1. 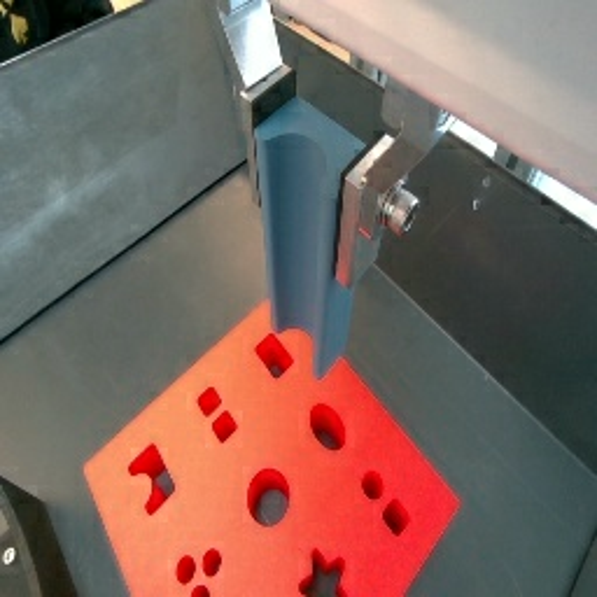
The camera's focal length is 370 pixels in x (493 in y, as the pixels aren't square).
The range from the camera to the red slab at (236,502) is 29.6 cm.
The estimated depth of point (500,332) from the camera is 36.4 cm.
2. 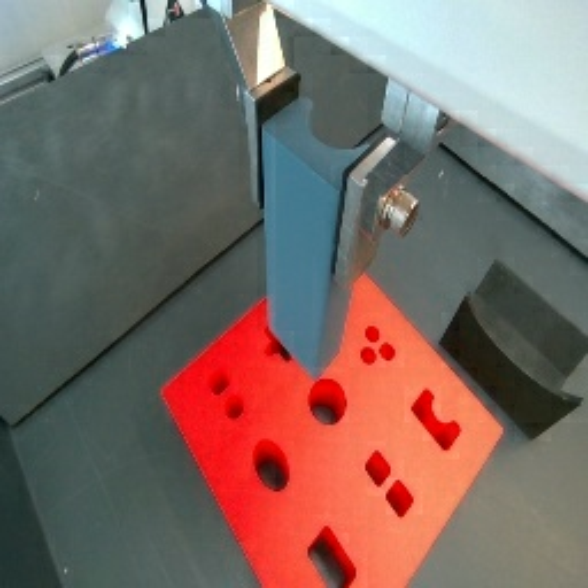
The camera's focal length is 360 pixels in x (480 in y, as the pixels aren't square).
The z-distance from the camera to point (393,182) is 10.2 cm.
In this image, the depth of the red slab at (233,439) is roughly 31.7 cm.
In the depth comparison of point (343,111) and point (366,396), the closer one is point (366,396).
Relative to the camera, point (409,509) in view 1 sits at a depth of 29.1 cm.
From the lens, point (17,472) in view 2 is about 34.0 cm away.
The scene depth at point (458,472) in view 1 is 35.2 cm.
